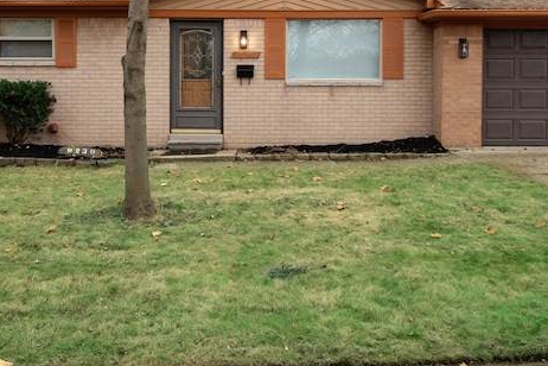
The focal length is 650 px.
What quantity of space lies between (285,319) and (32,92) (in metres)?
8.86

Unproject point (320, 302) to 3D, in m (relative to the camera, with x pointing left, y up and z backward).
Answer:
(-0.29, -0.75, -4.32)

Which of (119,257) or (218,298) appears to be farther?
(119,257)

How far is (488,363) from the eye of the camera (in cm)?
360

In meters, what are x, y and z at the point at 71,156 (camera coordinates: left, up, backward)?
(3.42, 0.46, -10.86)

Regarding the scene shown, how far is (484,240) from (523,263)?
2.16 ft

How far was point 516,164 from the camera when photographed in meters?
10.3

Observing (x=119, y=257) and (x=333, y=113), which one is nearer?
(x=119, y=257)

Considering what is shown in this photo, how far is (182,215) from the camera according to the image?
21.7ft

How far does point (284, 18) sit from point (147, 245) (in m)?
7.36

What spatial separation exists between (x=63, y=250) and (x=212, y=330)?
82.7 inches

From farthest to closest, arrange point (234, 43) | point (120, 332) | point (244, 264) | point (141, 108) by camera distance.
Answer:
1. point (234, 43)
2. point (141, 108)
3. point (244, 264)
4. point (120, 332)

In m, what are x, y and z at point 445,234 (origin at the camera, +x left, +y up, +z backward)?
(-1.53, -0.44, -6.02)

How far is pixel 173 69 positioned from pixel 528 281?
8.63 m

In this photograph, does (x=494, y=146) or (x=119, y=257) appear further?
(x=494, y=146)

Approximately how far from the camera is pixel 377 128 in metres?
12.3

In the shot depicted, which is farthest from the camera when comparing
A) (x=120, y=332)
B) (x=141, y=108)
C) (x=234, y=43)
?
(x=234, y=43)

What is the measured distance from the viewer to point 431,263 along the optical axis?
17.0 feet

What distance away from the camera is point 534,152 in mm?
11621

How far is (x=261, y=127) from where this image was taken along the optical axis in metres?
12.2

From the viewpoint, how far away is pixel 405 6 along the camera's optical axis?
12.0m

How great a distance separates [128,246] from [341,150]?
683 centimetres

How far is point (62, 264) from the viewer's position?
5019 millimetres
